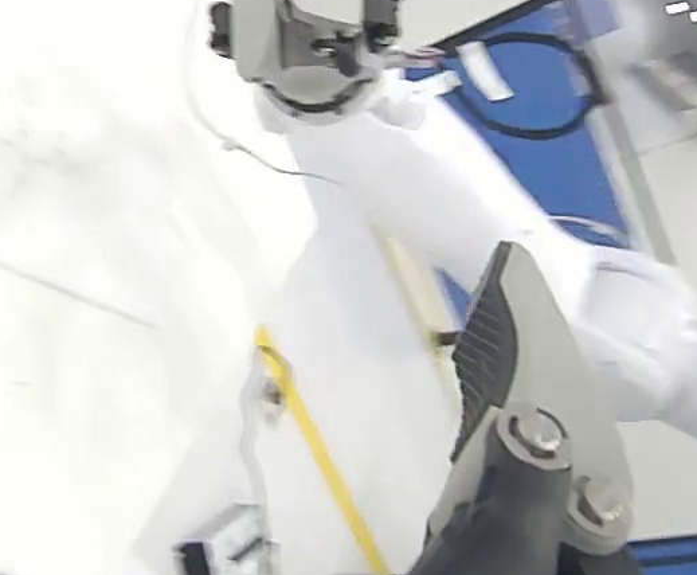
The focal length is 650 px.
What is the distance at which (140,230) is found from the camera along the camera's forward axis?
457 mm

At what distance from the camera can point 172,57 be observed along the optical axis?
56.2 centimetres

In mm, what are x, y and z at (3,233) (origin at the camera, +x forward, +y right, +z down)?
(328, -190, -29)

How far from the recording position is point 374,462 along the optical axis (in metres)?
2.976

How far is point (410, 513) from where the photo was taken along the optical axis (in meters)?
3.182

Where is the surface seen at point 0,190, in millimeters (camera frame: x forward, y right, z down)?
(330, -195, -54)

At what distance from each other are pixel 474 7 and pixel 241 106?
276.6 centimetres

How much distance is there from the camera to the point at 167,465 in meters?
0.438

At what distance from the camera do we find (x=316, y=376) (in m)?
2.657

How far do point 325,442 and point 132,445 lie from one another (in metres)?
2.246

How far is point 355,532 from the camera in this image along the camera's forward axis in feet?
8.765

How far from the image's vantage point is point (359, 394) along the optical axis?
301.7 cm

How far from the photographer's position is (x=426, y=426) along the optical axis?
371.8cm

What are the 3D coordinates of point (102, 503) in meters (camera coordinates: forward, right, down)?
(0.371, -0.143, 0.130)
